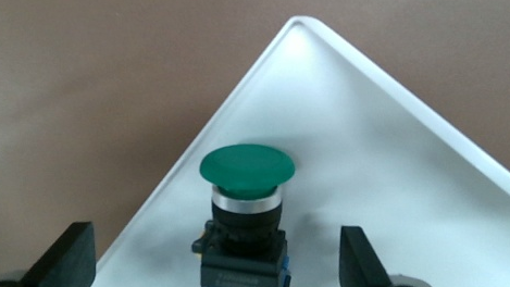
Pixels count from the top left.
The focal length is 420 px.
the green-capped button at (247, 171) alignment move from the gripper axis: Right by 1.0 cm, up by 2.2 cm
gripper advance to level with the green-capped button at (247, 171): 1.2 cm
